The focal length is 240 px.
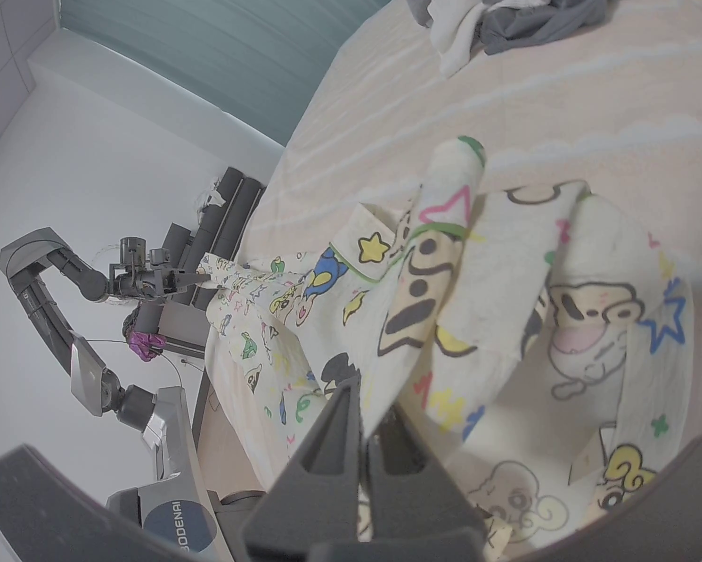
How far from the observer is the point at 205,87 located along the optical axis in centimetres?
146.0

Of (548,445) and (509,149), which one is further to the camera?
(509,149)

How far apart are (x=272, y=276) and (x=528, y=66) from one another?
370mm

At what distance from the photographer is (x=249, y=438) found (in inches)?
10.60

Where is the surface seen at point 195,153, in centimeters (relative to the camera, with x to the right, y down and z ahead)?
(-133.5, -104.4, 169.0)

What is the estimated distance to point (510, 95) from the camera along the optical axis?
137 millimetres

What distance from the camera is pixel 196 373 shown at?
202.0 cm

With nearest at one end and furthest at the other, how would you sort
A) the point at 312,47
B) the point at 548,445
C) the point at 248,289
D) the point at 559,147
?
the point at 548,445 < the point at 559,147 < the point at 248,289 < the point at 312,47

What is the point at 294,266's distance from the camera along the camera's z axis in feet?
0.987

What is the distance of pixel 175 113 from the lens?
1484 millimetres

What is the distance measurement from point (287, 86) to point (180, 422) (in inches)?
79.23

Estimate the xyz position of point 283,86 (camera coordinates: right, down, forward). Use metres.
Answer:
(-0.516, -1.436, 1.446)

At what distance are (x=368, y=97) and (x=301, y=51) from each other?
4.698 ft

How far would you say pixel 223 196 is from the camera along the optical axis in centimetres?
183.7

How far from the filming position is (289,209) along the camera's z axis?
431 mm

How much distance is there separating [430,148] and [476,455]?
22.6 centimetres

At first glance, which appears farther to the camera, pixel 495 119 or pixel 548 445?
pixel 495 119

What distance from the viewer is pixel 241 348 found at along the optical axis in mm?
345

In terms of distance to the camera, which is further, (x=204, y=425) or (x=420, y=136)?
(x=204, y=425)

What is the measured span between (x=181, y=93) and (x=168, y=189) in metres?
0.858

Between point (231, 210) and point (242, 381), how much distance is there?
1922mm

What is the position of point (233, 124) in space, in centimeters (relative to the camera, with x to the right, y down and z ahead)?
(-106.7, -137.5, 179.1)

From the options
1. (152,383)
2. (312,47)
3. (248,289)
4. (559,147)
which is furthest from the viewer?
(152,383)
